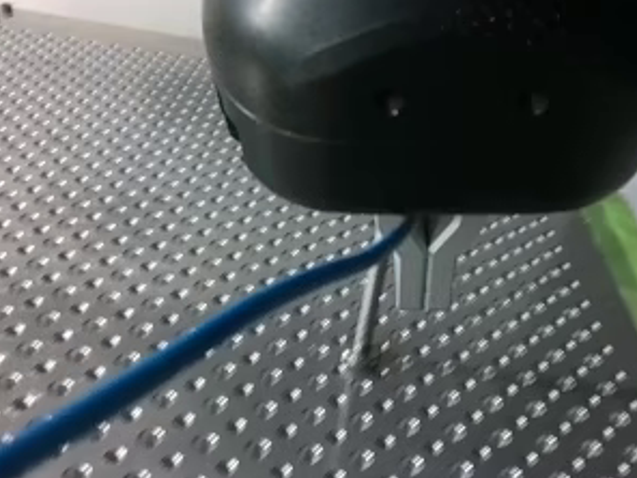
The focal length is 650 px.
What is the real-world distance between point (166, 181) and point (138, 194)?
2.4cm

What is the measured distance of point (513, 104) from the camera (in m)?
0.079

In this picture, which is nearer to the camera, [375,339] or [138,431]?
[138,431]

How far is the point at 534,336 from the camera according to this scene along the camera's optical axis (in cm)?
33.3

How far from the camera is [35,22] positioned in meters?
0.657

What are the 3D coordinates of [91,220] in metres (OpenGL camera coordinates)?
(-0.124, 0.010, -0.374)

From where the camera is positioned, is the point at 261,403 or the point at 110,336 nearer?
the point at 261,403

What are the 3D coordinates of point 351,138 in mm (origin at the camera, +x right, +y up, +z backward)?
(4, 13, -83)

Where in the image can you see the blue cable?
(160,364)

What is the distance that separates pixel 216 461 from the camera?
0.243m

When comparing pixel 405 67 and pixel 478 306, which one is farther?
pixel 478 306

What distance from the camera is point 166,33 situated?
689mm

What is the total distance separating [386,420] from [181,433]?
8.2 cm

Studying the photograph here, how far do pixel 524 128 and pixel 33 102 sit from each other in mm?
487

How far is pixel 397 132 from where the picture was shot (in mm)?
82

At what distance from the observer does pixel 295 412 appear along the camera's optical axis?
0.882 feet

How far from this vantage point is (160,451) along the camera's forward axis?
0.806 feet

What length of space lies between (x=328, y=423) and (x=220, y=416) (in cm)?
4.3
